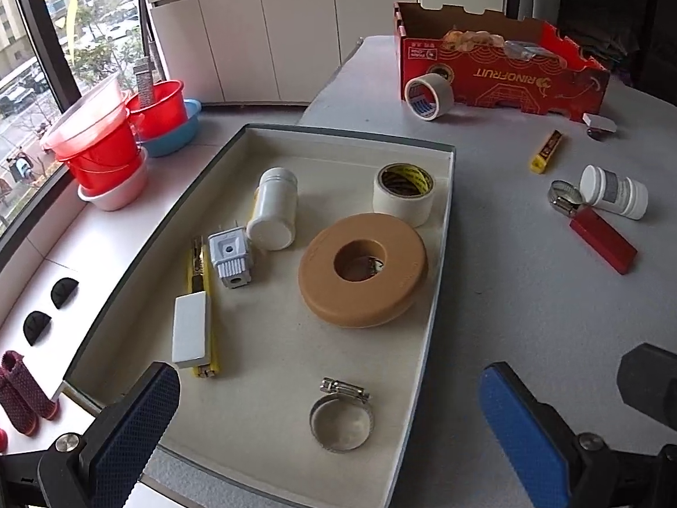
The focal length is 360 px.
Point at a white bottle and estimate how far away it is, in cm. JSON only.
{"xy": [273, 208], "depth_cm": 24.6}
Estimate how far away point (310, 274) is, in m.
0.228
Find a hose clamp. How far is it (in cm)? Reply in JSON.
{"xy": [341, 417], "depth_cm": 18.9}
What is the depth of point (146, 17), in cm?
108.5
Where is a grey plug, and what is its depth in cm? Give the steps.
Position in the image: (231, 258)
Opposite edges: (211, 262), (252, 254)
Size in the image = √((252 − 211)² + (262 − 254)²) = 42 px
Actual size ≈ 3.0 cm
Depth = focal length × actual size ÷ size in the image = 360 × 3.0 ÷ 42 = 25.7 cm
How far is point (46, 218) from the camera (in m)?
1.087
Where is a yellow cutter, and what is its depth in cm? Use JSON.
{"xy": [212, 354], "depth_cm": 20.7}
